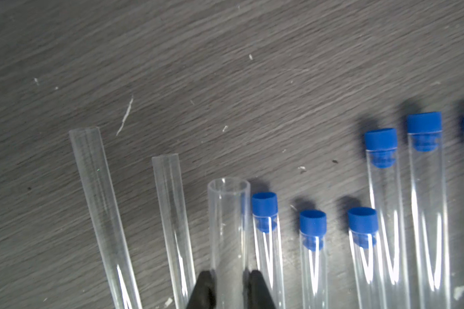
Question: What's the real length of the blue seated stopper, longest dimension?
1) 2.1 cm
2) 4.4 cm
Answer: 1)

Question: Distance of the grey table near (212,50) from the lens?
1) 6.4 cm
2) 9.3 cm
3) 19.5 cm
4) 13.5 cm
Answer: 4)

